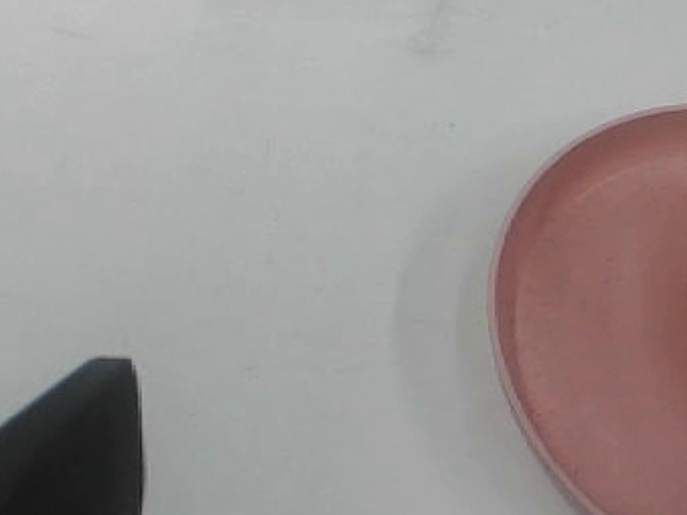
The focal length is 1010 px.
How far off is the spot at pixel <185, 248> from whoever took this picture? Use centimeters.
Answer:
Approx. 43.1 cm
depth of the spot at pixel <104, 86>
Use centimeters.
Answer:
Approx. 48.9 cm
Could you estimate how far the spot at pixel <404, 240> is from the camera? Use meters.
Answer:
Approx. 0.427 m
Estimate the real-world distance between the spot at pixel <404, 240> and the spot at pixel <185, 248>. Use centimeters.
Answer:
Approx. 9.1 cm
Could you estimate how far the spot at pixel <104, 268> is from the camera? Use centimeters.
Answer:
Approx. 42.9 cm
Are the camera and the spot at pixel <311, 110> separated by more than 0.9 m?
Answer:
No
